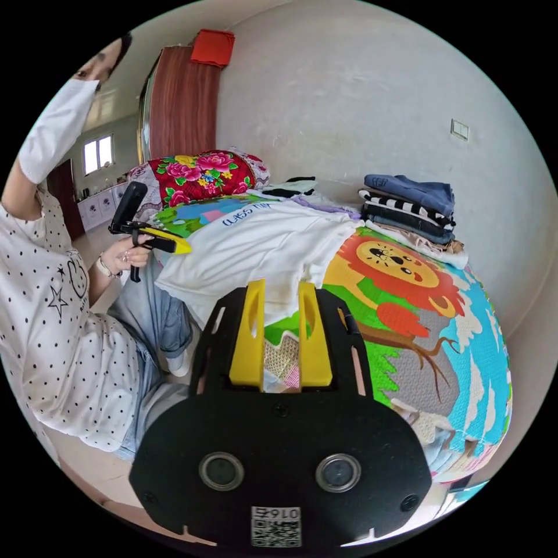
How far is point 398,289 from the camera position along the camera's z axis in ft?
1.143

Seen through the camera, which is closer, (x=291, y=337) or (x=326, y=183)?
(x=291, y=337)

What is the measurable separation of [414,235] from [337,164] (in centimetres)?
83.9

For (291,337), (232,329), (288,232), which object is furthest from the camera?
(288,232)

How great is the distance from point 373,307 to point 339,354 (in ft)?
0.928

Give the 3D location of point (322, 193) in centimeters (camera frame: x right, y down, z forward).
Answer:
(34.8, -77.1, 123.0)

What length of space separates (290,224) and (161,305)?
64.5 cm

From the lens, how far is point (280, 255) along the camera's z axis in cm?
38.9

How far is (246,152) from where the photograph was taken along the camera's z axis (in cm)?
142.0

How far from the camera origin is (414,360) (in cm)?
20.1

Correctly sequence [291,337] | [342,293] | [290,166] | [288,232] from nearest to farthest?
[291,337] → [342,293] → [288,232] → [290,166]

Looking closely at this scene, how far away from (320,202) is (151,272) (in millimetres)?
1033

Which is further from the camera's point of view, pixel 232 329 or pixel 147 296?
pixel 147 296

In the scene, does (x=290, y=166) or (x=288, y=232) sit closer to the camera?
(x=288, y=232)

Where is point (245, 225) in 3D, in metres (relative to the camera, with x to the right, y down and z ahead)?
(-0.108, -0.180, 0.473)

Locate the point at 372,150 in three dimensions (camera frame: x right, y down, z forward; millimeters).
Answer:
(642, -938, 801)

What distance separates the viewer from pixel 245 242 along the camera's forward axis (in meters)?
0.430

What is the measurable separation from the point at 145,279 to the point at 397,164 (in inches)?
62.63

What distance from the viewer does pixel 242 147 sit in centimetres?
142.0

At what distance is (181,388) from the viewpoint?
36.5cm

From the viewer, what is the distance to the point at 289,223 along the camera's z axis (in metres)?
0.514

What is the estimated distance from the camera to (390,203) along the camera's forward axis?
620 millimetres

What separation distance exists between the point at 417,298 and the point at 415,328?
117 millimetres
